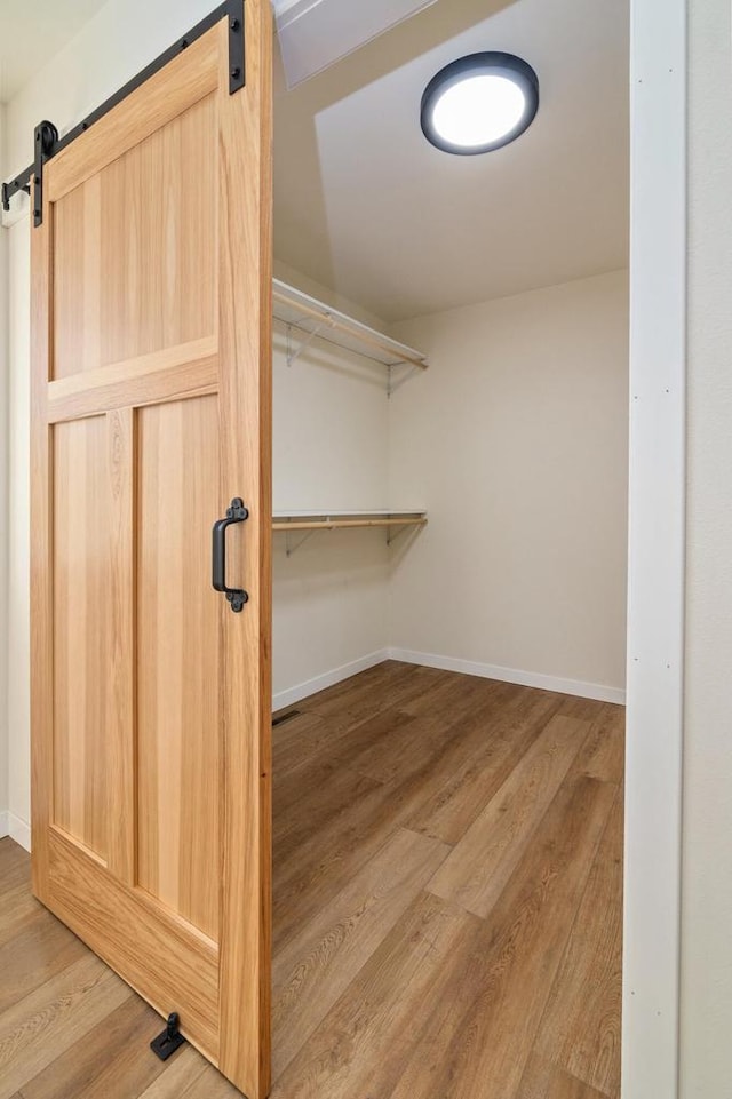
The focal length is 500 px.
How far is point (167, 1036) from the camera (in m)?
1.117
